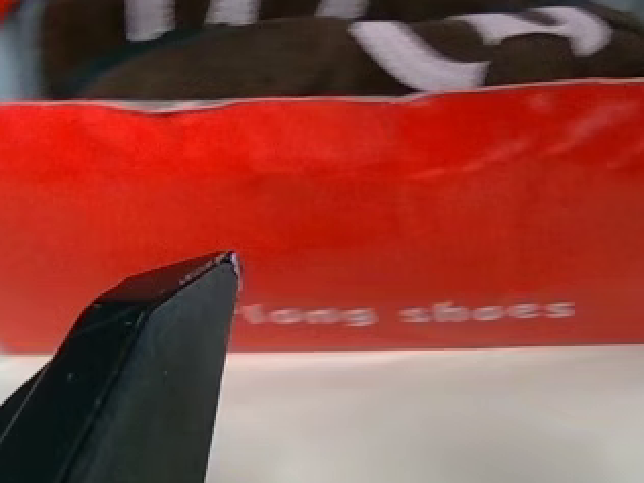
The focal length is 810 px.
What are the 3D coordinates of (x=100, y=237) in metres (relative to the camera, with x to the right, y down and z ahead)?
(-0.041, -0.001, 0.161)

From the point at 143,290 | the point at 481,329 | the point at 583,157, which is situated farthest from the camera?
the point at 481,329

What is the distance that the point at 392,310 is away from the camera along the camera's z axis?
0.172m

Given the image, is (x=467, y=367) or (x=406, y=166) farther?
(x=467, y=367)

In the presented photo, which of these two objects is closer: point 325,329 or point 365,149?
point 365,149

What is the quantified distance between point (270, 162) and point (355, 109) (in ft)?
0.062

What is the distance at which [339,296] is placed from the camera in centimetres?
17.0

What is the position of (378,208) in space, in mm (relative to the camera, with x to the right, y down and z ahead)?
(10, -6, 147)

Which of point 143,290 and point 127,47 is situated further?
point 127,47

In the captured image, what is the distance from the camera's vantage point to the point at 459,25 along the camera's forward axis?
18.6 cm

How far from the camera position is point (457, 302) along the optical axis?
0.168 metres

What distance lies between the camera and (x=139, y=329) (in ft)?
0.254

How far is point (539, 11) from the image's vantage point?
0.632 feet

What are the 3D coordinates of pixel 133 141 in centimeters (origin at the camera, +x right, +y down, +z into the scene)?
(-3.1, -1.7, 14.0)

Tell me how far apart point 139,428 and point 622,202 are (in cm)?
10.0

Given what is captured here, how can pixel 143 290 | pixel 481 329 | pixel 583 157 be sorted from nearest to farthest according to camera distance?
pixel 143 290, pixel 583 157, pixel 481 329

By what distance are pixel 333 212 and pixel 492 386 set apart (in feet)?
0.216

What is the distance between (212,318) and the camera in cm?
9.8

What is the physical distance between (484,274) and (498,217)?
1.7 centimetres

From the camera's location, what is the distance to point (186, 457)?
0.282 feet

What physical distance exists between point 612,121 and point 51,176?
9.7cm

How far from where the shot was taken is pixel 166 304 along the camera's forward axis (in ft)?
0.272

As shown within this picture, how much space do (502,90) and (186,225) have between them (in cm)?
6.4
